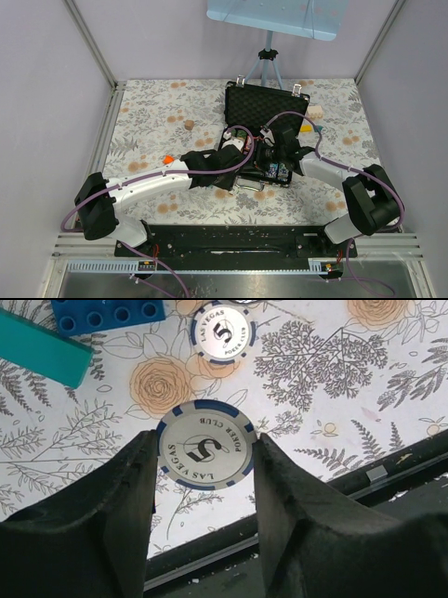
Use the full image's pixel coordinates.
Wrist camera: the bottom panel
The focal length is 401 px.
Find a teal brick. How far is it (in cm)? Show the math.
Location: (22, 342)
Endpoints: (14, 363), (32, 322)
Span in pixels = √((32 − 14)² + (363 − 322)²) = 45 px
Physical span ≈ 2.7 cm
Depth = focal length × physical span / span in pixels = 401 × 2.7 / 45 = 24.1 cm
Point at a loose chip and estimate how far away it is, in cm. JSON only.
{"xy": [223, 333], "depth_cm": 24.6}
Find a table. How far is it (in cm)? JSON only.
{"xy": [418, 348], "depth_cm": 25.8}
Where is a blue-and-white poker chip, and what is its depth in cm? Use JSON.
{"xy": [204, 446], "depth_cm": 15.0}
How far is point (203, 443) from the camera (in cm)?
14.9
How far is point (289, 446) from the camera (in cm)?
27.3
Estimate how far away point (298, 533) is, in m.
0.066
